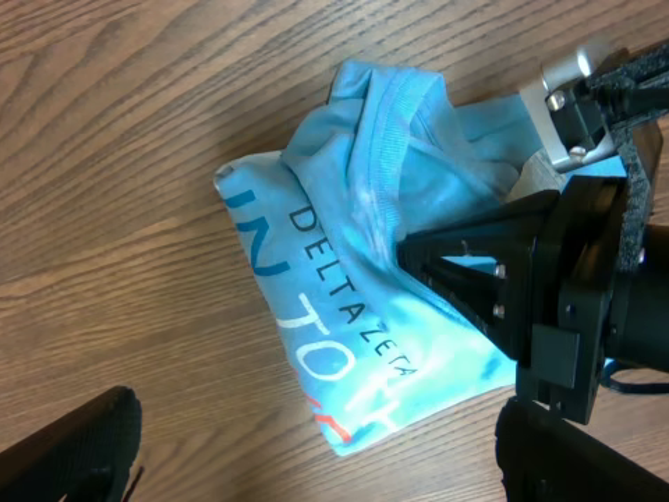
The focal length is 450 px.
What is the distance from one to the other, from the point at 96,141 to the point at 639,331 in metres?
0.299

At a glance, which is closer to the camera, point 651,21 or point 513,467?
point 513,467

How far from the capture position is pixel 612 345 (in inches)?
6.82

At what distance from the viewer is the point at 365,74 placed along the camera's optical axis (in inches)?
9.70

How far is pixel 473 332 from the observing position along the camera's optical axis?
0.913 feet

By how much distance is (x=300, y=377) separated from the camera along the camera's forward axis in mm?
288

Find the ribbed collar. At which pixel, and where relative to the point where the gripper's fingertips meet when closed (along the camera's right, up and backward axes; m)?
[397,133], offset (0.037, 0.097, -0.149)

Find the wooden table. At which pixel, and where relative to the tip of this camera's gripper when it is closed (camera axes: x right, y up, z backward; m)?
[41, 166], offset (-0.184, 0.088, -0.187)

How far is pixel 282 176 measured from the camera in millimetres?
238

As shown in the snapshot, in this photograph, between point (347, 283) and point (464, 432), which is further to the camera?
point (464, 432)

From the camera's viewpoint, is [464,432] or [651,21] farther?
[464,432]

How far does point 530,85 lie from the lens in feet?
0.514

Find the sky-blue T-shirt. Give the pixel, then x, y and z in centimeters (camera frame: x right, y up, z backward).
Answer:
[335, 209], at (0.0, 2.2, -24.1)

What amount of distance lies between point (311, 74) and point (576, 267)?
183 mm

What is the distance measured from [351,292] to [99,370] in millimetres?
212

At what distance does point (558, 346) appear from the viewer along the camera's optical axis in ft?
0.535

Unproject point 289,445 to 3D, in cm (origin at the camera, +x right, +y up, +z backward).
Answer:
(-3.6, -15.5, -35.8)

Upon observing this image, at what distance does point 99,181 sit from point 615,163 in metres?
0.280

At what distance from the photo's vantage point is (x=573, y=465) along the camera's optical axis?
0.070 m

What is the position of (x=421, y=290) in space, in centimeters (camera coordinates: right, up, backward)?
(4.9, -2.3, -25.8)
